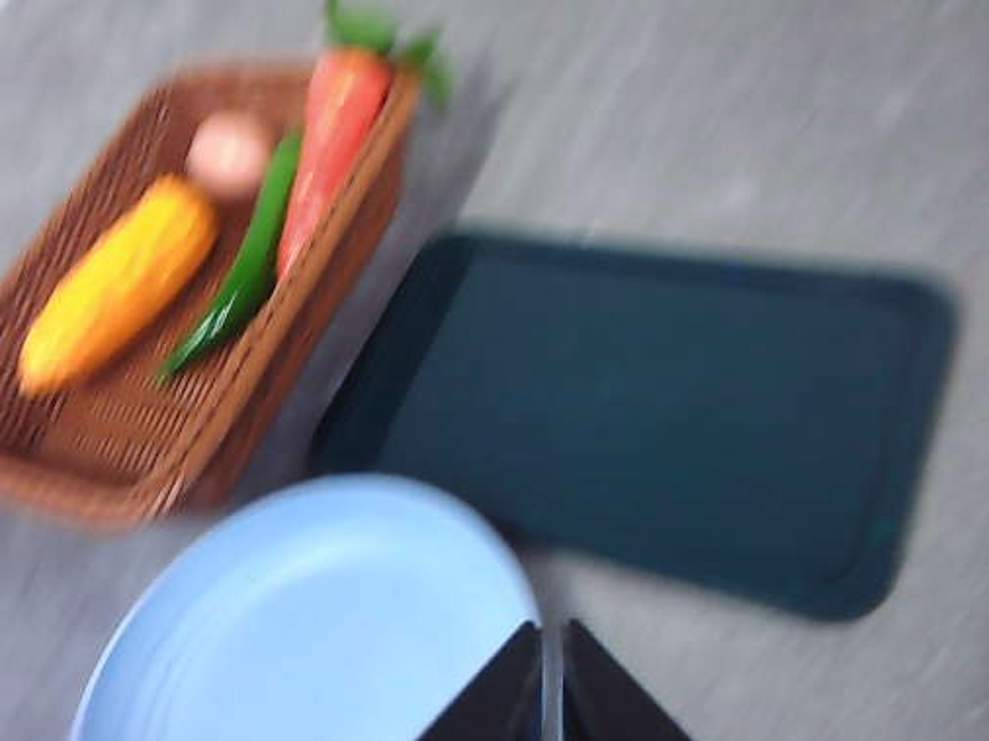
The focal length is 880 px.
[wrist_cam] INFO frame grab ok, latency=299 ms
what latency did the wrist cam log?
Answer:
299 ms
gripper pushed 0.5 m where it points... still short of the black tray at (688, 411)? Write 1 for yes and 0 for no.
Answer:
0
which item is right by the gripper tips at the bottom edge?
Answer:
The gripper tips are right by the rim of the light blue plate.
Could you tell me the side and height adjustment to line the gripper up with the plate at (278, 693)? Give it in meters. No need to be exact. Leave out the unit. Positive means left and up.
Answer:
[0.11, -0.16]
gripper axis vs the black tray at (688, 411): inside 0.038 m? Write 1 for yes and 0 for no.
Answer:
0
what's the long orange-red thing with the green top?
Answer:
a carrot
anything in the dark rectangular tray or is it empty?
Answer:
The dark tray is empty.
